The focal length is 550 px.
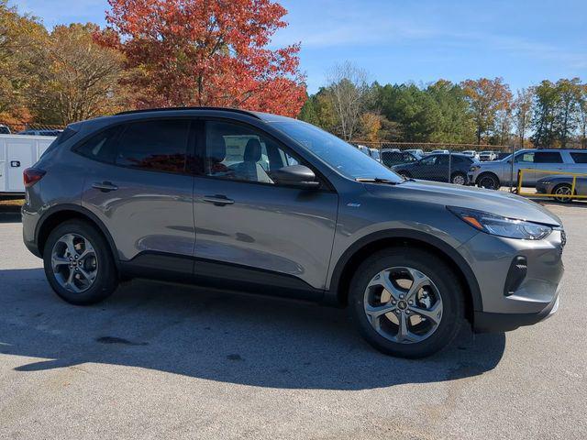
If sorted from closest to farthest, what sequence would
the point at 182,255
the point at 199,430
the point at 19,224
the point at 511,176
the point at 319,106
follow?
the point at 199,430 → the point at 182,255 → the point at 19,224 → the point at 511,176 → the point at 319,106

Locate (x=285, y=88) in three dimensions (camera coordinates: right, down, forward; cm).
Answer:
(-22, -377, 1572)

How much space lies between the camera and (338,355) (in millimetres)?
4035

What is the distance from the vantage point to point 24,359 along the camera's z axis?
152 inches

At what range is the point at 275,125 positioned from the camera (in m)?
4.49

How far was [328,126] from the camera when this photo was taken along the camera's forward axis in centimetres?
6375

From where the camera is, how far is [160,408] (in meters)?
3.20

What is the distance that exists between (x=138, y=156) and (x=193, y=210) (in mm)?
843

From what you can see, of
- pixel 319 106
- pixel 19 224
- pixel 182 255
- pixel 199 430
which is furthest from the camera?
pixel 319 106

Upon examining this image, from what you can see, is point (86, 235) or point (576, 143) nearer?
point (86, 235)

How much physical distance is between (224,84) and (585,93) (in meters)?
79.5

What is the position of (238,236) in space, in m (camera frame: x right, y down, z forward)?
(-0.43, 0.13, 4.32)

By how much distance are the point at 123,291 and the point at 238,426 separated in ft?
10.1

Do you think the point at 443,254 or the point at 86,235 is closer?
the point at 443,254

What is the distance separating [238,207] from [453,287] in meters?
1.71

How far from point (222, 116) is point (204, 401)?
7.77ft

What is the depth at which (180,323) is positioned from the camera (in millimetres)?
4715

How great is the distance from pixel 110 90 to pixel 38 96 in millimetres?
3471

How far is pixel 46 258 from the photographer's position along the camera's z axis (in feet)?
17.1

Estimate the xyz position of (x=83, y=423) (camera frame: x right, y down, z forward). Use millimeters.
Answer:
(-1154, 1119, 3012)

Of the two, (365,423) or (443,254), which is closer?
(365,423)

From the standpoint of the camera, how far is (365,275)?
157 inches

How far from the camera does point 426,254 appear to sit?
388cm
